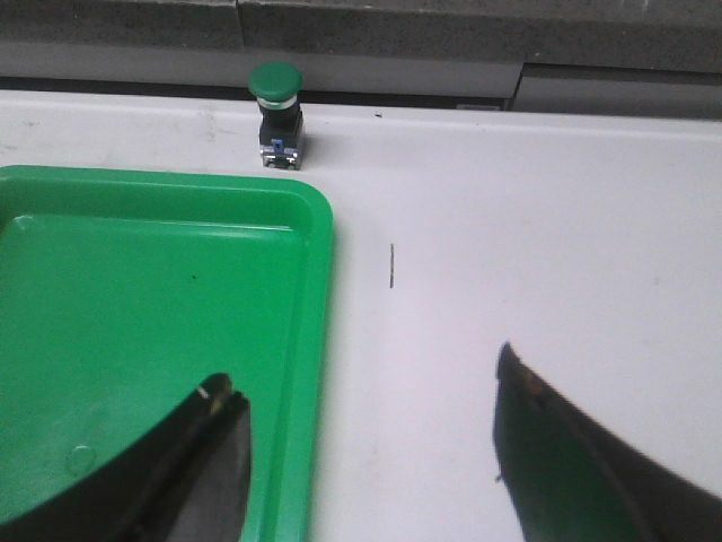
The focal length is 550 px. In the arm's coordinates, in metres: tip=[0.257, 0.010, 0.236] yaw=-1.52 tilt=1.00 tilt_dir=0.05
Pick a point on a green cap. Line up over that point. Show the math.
Green cap: pixel (274, 81)
Going straight down, the gripper lands: below the image
Error right in the image ≈ -0.060 m
Error up in the image ≈ 0.287 m
Image right, in the arm's axes = (cos(yaw), sin(yaw)) = (cos(-1.52), sin(-1.52)) = (0.051, -0.999)
Image up, in the arm's axes = (-sin(yaw), cos(yaw)) = (0.999, 0.051)
Move = error right × image right + error up × image up = -0.060 × (0.051, -0.999) + 0.287 × (0.999, 0.051) = (0.284, 0.075) m
Goal = tip + move = (0.257, 0.010) + (0.284, 0.075) = (0.541, 0.085) m
Distance to move = √(0.284² + 0.075²) = 0.294 m
Lined up to begin with (within 0.02 m)? 0.294 ≥ 0.02, so no
